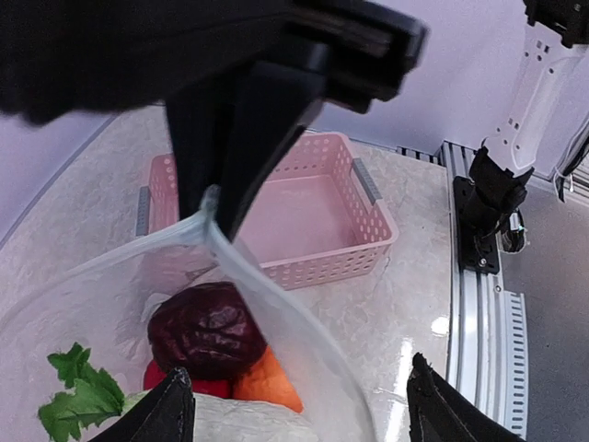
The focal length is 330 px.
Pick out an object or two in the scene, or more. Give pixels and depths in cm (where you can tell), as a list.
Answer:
- bag (102, 286)
- pink basket (322, 262): 35.5 cm
- zipper (281, 314)

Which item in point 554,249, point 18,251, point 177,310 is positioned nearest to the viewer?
point 177,310

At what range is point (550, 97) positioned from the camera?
26.4cm

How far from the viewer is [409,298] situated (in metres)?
0.400

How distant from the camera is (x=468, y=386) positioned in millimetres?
323

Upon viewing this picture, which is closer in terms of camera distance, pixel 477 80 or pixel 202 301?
pixel 202 301

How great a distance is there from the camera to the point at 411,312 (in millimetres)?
388

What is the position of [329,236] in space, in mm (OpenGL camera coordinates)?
(48, -20, -456)

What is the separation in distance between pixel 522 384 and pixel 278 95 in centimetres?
45.4

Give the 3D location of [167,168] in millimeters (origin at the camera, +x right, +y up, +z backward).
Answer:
(-188, 77, -446)

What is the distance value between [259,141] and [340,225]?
382 mm

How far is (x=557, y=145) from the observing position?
53.6 centimetres

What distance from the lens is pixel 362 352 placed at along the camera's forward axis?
355 millimetres

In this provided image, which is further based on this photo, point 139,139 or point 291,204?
point 139,139

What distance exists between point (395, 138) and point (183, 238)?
630mm

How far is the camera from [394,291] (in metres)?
0.407

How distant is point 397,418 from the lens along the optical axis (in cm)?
30.4

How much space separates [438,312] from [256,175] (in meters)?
0.373
